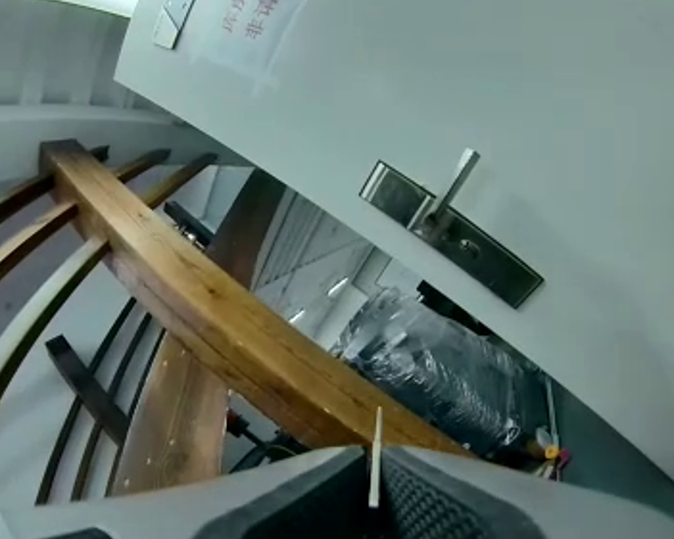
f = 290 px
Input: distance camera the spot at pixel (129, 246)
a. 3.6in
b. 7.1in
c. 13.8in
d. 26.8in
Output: d
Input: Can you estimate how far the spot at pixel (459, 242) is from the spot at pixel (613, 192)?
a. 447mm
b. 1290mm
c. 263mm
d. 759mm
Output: c
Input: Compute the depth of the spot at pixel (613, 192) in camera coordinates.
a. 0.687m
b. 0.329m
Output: b
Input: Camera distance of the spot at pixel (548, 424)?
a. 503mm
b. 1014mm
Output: b
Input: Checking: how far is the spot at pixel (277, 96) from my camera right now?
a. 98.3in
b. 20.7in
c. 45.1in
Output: b
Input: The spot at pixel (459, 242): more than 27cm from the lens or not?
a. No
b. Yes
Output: b
